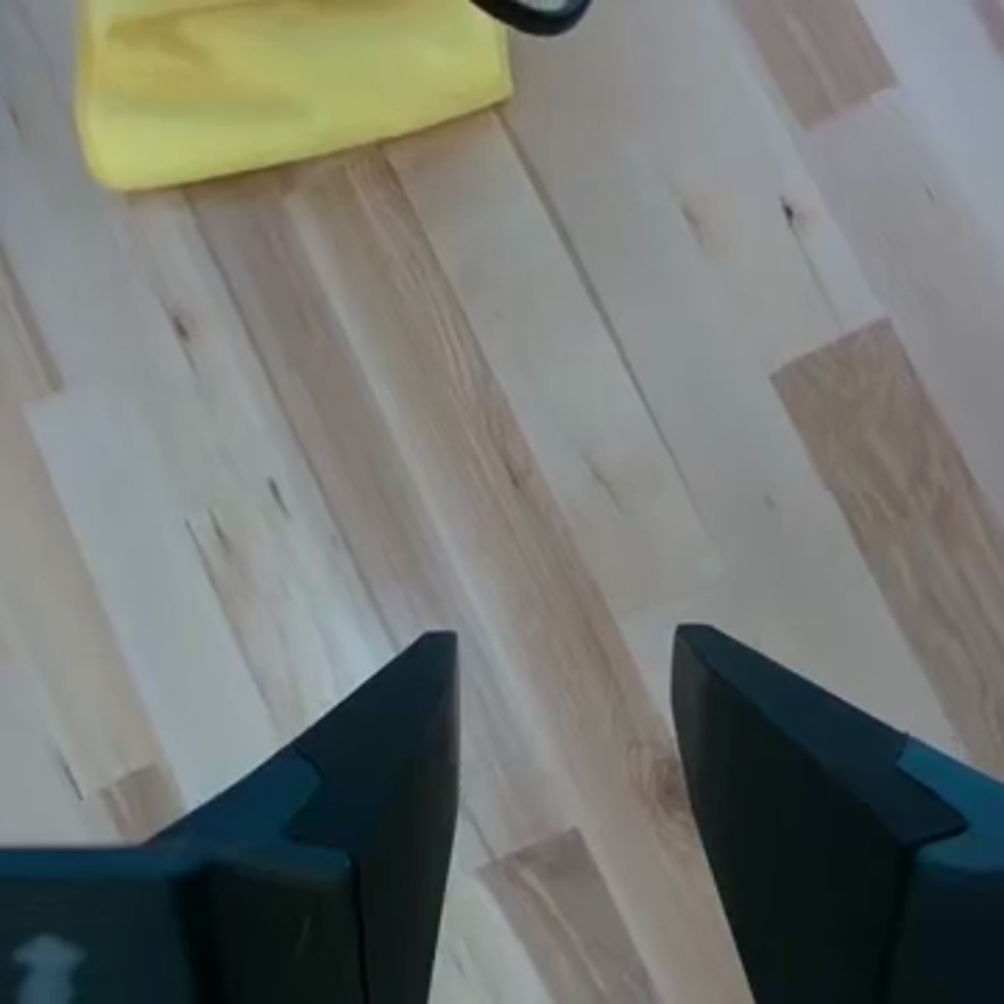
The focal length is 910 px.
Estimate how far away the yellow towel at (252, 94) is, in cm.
35.0
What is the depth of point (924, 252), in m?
0.319
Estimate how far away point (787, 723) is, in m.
0.077
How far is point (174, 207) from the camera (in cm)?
35.7
